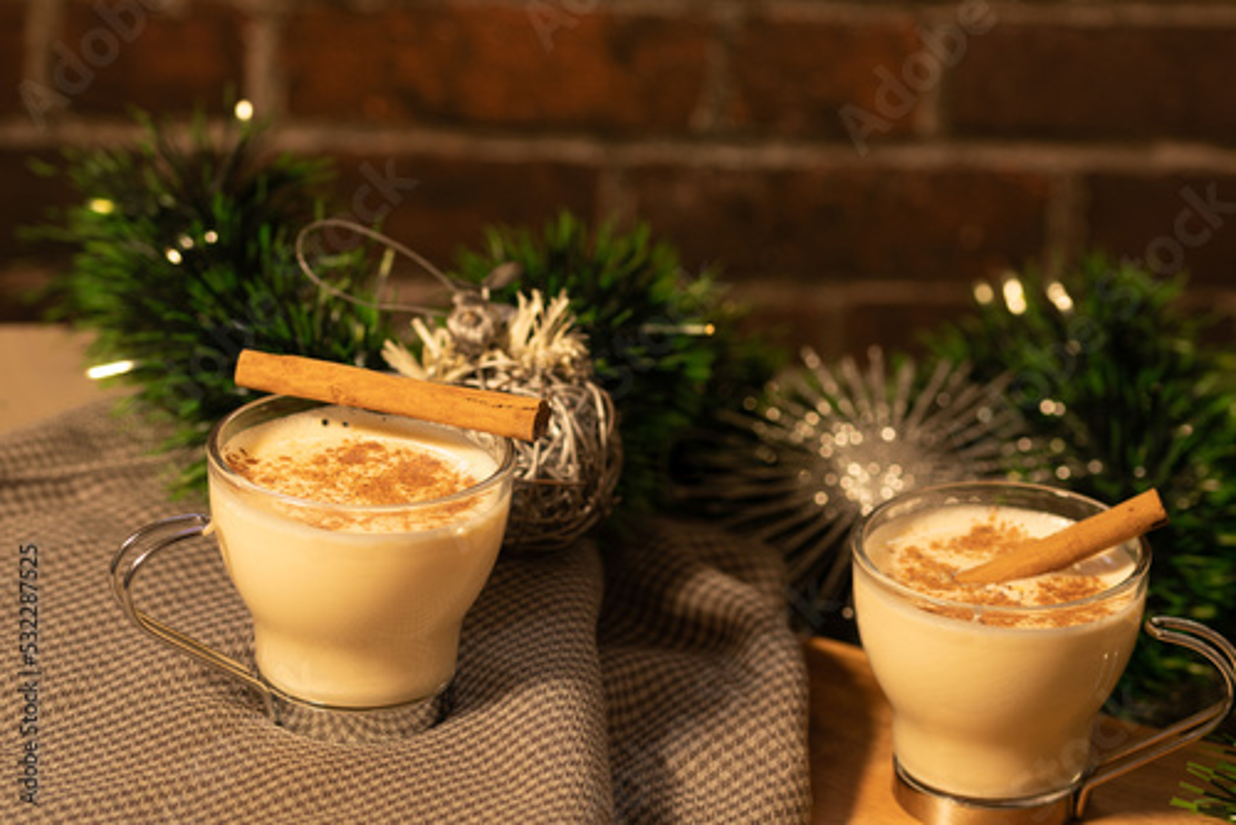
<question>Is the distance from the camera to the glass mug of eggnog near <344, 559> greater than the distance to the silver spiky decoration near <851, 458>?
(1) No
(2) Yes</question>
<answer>(1) No</answer>
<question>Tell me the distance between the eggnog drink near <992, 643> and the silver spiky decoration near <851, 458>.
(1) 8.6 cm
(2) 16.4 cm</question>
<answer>(2) 16.4 cm</answer>
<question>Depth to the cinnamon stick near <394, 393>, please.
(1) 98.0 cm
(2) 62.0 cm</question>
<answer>(2) 62.0 cm</answer>
